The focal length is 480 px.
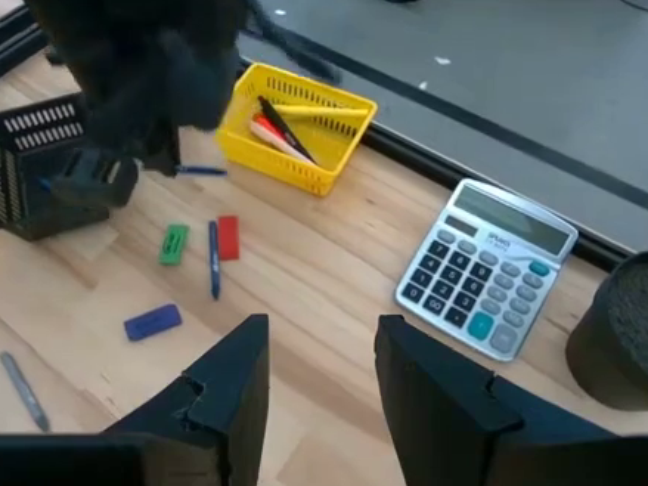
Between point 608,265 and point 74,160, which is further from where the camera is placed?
point 608,265

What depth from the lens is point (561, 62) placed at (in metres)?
1.933

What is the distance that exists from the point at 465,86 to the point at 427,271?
61.57 inches

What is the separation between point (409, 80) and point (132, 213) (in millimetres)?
1552

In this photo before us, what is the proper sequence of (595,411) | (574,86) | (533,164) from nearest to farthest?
(595,411) < (533,164) < (574,86)

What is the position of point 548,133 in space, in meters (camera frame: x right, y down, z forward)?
(0.769, -0.377, 1.727)

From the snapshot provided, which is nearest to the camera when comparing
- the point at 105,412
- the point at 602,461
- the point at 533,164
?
the point at 602,461

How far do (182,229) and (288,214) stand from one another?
0.112 meters

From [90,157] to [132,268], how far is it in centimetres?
17.2

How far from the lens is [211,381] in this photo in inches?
2.75

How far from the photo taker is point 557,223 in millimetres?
466

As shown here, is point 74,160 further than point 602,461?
Yes

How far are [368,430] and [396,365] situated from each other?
13.14 inches

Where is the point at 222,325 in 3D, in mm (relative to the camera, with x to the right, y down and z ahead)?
(-95, 77, 437)

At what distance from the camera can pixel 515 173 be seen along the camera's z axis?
162.2 cm

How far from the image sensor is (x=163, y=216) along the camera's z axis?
0.497m

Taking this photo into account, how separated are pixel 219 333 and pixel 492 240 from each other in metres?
0.273

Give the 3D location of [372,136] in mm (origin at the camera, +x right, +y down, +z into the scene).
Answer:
(53, -120, 551)

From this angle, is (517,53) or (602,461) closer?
(602,461)

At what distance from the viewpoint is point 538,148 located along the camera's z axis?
1.686 meters

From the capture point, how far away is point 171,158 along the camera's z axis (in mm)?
400

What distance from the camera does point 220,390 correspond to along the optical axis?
67 mm

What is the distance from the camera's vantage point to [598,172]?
1648 millimetres
